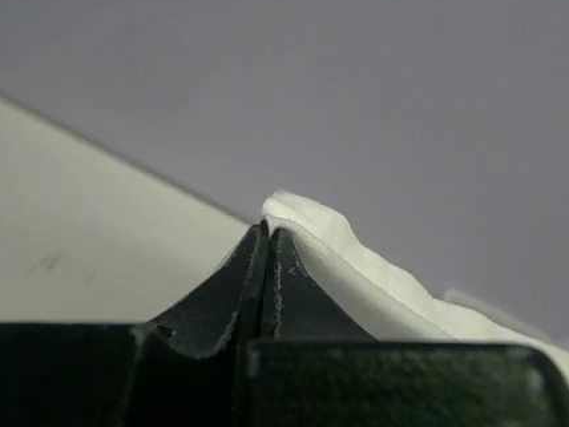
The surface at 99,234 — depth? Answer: Approximately 64.9 cm.
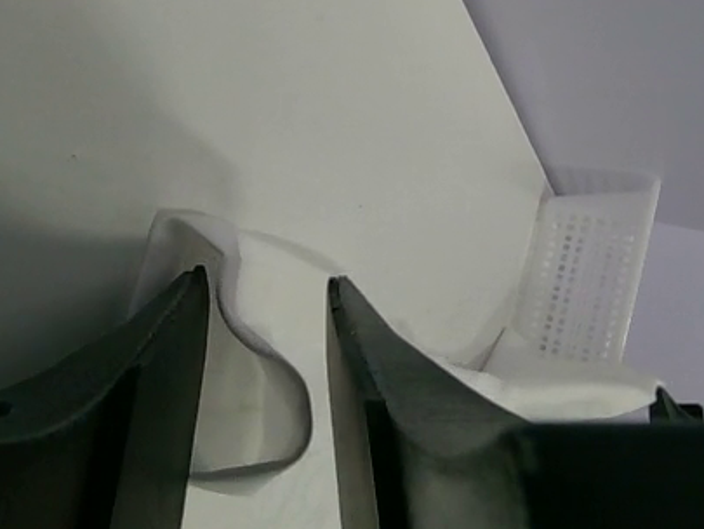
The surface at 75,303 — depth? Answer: Approximately 12.6 cm.
